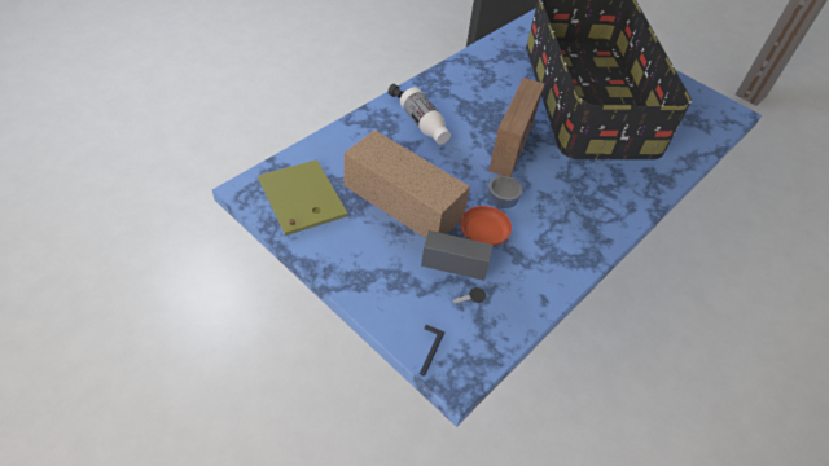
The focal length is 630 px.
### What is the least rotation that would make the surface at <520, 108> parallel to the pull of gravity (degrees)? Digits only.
90

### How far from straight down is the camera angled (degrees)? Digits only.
40

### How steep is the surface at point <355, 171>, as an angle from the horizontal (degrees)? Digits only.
90

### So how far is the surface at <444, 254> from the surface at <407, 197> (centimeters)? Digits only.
11.3

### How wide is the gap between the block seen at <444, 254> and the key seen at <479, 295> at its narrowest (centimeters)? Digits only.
1.7

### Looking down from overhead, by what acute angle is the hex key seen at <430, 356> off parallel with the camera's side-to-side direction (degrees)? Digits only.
67

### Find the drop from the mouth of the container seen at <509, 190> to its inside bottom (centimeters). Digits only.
1.8

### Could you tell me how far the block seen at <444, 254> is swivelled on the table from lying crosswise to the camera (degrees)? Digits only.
13

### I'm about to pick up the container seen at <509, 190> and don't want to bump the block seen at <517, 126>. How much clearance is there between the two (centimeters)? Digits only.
2.2

